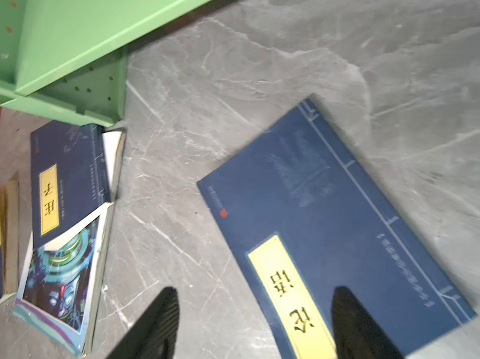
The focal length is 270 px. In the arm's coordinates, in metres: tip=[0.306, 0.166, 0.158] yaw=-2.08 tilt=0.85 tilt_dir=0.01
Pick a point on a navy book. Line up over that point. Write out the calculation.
Navy book: pixel (315, 231)
Spot straight below the gripper: (336, 255)
Error right in the picture: about -0.016 m
Error up in the picture: about 0.017 m
Picture right, in the arm's axes = (cos(yaw), sin(yaw)) = (cos(-2.08), sin(-2.08)) = (-0.487, -0.873)
Picture up, in the arm's axes = (-sin(yaw), cos(yaw)) = (0.873, -0.487)
Move = error right * picture right + error up * picture up = -0.016 * (-0.487, -0.873) + 0.017 * (0.873, -0.487) = (0.023, 0.006) m
New position = tip + move = (0.306, 0.166) + (0.023, 0.006) = (0.329, 0.172) m
Length of the move = sqrt(0.023^2 + 0.006^2) = 0.024 m
Lined up before the move (within 0.02 m)? 0.024 >= 0.02, so no
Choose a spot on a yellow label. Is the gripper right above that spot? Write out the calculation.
Yellow label: pixel (307, 329)
Spot straight below the gripper: (336, 255)
Error right in the picture: about -0.025 m
Error up in the picture: about -0.051 m
Picture right, in the arm's axes = (cos(yaw), sin(yaw)) = (cos(-2.08), sin(-2.08)) = (-0.487, -0.873)
Picture up, in the arm's axes = (-sin(yaw), cos(yaw)) = (0.873, -0.487)
Move = error right * picture right + error up * picture up = -0.025 * (-0.487, -0.873) + (-0.051) * (0.873, -0.487) = (-0.032, 0.047) m
New position = tip + move = (0.306, 0.166) + (-0.032, 0.047) = (0.274, 0.213) m
Length of the move = sqrt((-0.032)^2 + 0.047^2) = 0.057 m
Lined up (within 0.02 m)? 0.057 >= 0.02, so no
